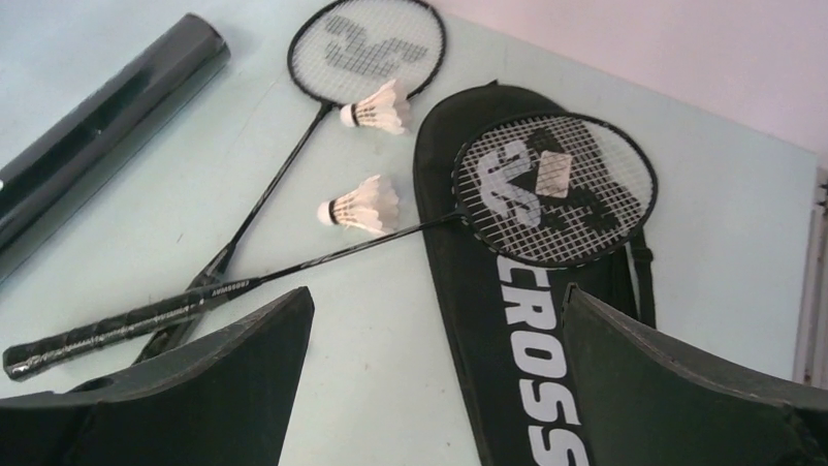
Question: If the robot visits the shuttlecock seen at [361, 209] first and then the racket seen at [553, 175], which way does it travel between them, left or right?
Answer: right

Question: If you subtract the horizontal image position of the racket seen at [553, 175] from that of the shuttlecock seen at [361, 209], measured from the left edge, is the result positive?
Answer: no

